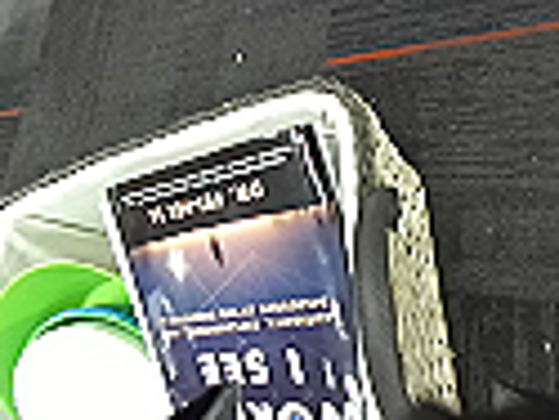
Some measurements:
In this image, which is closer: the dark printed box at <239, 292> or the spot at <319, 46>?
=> dark printed box at <239, 292>
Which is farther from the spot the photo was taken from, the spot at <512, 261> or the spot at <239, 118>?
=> spot at <512, 261>
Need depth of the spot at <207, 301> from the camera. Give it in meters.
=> 0.255
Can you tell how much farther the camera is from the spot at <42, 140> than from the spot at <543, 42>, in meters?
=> 0.369
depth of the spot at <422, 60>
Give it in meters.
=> 0.397
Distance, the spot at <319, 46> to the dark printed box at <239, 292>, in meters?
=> 0.340
